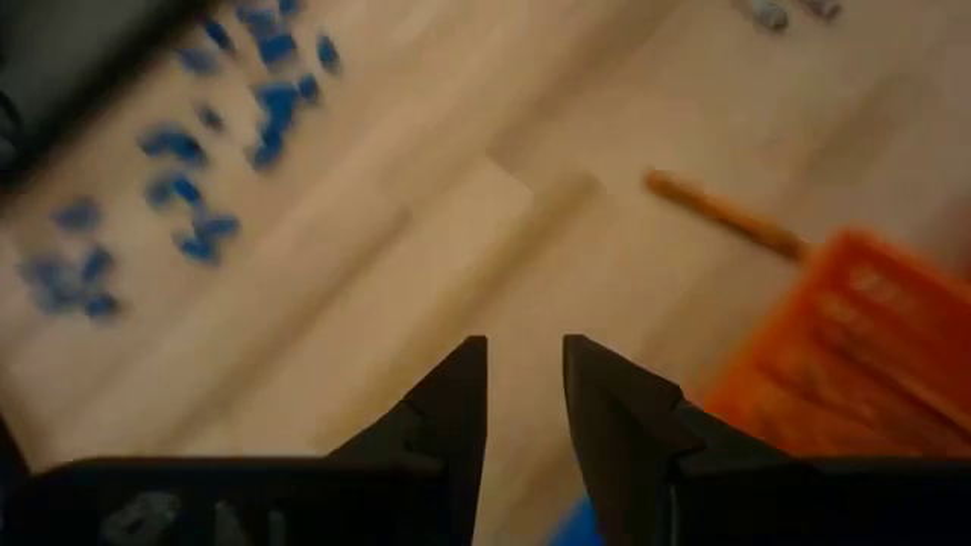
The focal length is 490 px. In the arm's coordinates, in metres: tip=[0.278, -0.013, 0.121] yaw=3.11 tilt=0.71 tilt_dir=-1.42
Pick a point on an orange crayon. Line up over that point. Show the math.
Orange crayon: at (722, 216)
Where the gripper would land: (553, 411)
Offset right in the image ≈ 0.087 m
Offset up in the image ≈ 0.092 m
Image right, in the arm's axes = (cos(yaw), sin(yaw)) = (cos(3.11), sin(3.11)) = (-1.000, 0.032)
Image up, in the arm's axes = (-sin(yaw), cos(yaw)) = (-0.032, -1.000)
Move = offset right * image right + offset up * image up = 0.087 * (-1.000, 0.032) + 0.092 * (-0.032, -1.000) = (-0.090, -0.089) m
Goal = tip + move = (0.278, -0.013) + (-0.090, -0.089) = (0.188, -0.102) m
Length of the move = sqrt((-0.090)^2 + (-0.089)^2) = 0.127 m
Lined up before moving (within 0.02 m)? 0.127 >= 0.02, so no
